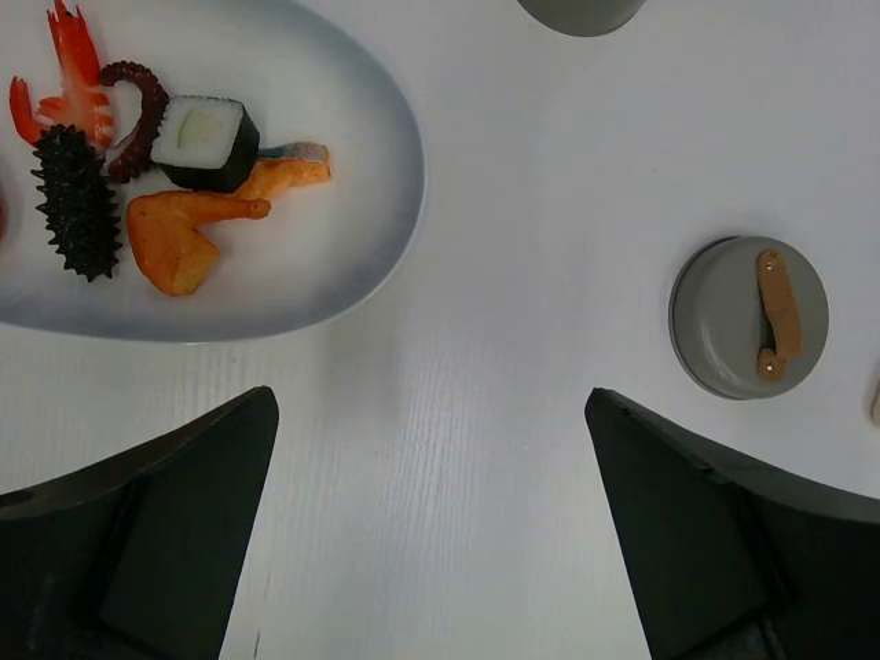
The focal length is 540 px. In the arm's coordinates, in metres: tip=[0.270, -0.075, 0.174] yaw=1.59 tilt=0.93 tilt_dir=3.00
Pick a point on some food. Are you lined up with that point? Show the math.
Food: at (175, 257)
Where the gripper would land if it went straight down: (377, 379)
Gap right in the image ≈ -0.103 m
Gap up in the image ≈ 0.061 m
Image right, in the arm's axes = (cos(yaw), sin(yaw)) = (cos(1.59), sin(1.59)) = (-0.019, 1.000)
Image up, in the arm's axes = (-sin(yaw), cos(yaw)) = (-1.000, -0.019)
Move = gap right × image right + gap up × image up = -0.103 × (-0.019, 1.000) + 0.061 × (-1.000, -0.019) = (-0.059, -0.104) m
Goal = tip + move = (0.270, -0.075) + (-0.059, -0.104) = (0.211, -0.179) m
Length of the move = √((-0.059)² + (-0.104)²) = 0.120 m
Lined up (within 0.02 m)? 0.120 ≥ 0.02, so no
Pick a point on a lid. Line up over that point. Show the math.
Lid: at (722, 329)
Where the gripper would land if it went straight down: (377, 379)
Gap right in the image ≈ 0.212 m
Gap up in the image ≈ 0.033 m
Image right, in the arm's axes = (cos(yaw), sin(yaw)) = (cos(1.59), sin(1.59)) = (-0.019, 1.000)
Image up, in the arm's axes = (-sin(yaw), cos(yaw)) = (-1.000, -0.019)
Move = gap right × image right + gap up × image up = 0.212 × (-0.019, 1.000) + 0.033 × (-1.000, -0.019) = (-0.037, 0.211) m
Goal = tip + move = (0.270, -0.075) + (-0.037, 0.211) = (0.233, 0.136) m
Length of the move = √((-0.037)² + 0.211²) = 0.214 m
Lined up before moving (within 0.02 m)? 0.214 ≥ 0.02, so no
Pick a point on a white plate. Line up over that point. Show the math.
White plate: at (292, 268)
Where the gripper would land if it went straight down: (377, 379)
Gap right in the image ≈ -0.048 m
Gap up in the image ≈ 0.061 m
Image right, in the arm's axes = (cos(yaw), sin(yaw)) = (cos(1.59), sin(1.59)) = (-0.019, 1.000)
Image up, in the arm's axes = (-sin(yaw), cos(yaw)) = (-1.000, -0.019)
Move = gap right × image right + gap up × image up = -0.048 × (-0.019, 1.000) + 0.061 × (-1.000, -0.019) = (-0.060, -0.049) m
Goal = tip + move = (0.270, -0.075) + (-0.060, -0.049) = (0.210, -0.124) m
Length of the move = √((-0.060)² + (-0.049)²) = 0.077 m
Lined up before moving (within 0.02 m)? 0.077 ≥ 0.02, so no
